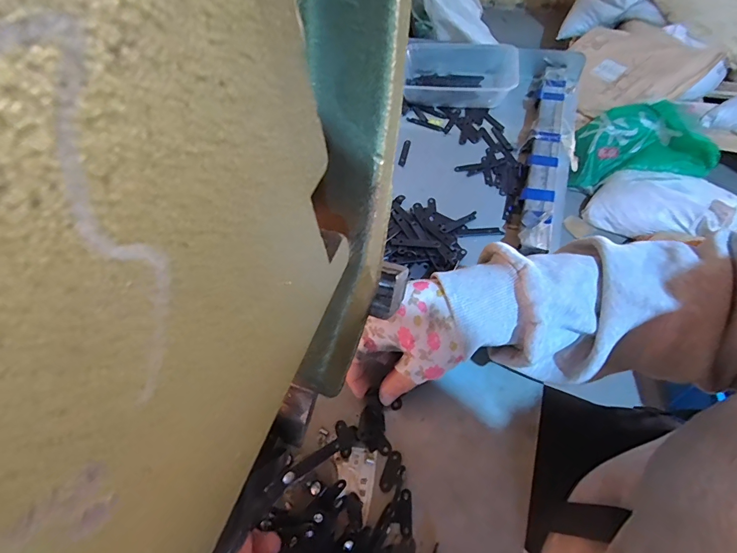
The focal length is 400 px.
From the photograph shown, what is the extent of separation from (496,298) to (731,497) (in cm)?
15.7

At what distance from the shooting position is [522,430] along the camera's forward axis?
31.4 cm

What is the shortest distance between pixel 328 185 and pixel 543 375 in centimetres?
26.3

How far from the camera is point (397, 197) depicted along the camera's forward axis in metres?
0.46

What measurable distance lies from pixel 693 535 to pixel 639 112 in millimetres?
1669

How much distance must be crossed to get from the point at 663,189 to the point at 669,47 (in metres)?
0.67

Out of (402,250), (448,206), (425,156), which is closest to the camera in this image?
(402,250)

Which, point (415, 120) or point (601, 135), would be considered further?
point (601, 135)

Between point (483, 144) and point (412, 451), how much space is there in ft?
1.25

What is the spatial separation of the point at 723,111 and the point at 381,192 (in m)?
2.05

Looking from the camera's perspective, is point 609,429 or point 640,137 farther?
point 640,137

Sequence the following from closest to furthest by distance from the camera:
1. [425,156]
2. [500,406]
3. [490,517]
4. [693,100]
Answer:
[490,517] → [500,406] → [425,156] → [693,100]

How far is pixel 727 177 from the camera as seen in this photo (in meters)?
1.46

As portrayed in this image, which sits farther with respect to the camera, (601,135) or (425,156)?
(601,135)

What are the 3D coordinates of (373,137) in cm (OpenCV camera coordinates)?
(0.2, -4.6, 13.5)

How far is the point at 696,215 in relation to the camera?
1306mm

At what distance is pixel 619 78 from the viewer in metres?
1.66

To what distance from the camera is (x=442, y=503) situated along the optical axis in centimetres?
29.0

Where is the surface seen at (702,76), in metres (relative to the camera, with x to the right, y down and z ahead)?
(1.272, -0.762, 1.543)

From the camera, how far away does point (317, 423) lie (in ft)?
1.08

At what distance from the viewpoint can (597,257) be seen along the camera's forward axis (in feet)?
0.98

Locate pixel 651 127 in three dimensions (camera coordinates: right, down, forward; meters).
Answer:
(1.026, -0.539, 1.467)

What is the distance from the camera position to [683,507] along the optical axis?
235mm
